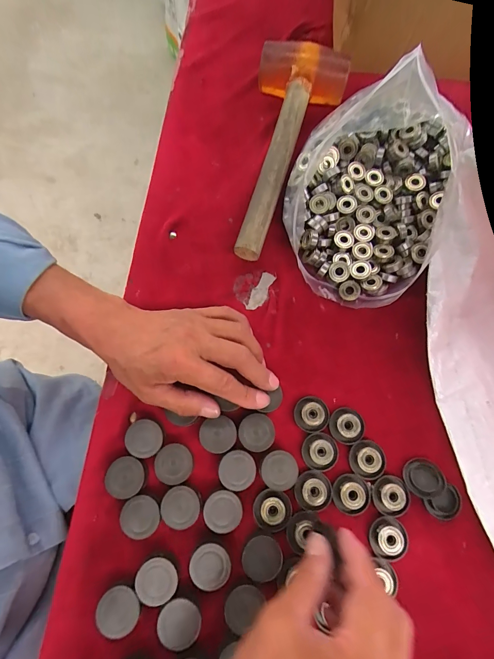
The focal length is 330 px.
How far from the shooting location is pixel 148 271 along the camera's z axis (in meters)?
0.36

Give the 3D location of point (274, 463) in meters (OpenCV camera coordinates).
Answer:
(0.024, 0.117, 0.288)

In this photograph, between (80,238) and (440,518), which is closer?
(440,518)

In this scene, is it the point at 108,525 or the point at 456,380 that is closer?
the point at 108,525

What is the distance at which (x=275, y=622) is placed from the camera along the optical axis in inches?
7.49

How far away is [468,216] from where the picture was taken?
0.973ft

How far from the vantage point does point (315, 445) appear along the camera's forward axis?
0.30 metres

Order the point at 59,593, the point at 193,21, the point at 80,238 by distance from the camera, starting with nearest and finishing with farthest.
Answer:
1. the point at 59,593
2. the point at 193,21
3. the point at 80,238

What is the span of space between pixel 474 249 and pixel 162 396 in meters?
0.32

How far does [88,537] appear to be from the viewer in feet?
0.90

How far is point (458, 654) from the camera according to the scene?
26.7cm

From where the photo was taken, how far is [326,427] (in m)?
0.31

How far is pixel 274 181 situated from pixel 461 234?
0.633 feet

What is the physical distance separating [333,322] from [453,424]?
0.481 feet

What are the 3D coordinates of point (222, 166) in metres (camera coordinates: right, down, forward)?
(-0.030, -0.197, 0.396)

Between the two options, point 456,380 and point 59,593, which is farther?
point 456,380

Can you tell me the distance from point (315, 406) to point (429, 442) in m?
0.11

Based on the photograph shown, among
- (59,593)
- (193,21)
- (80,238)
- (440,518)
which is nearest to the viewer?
(59,593)

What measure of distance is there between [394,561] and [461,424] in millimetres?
136

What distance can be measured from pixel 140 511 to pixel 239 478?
3.40 inches

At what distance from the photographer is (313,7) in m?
0.55

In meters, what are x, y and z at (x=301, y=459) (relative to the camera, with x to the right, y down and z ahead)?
(0.050, 0.120, 0.303)

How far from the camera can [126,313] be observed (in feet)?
0.98
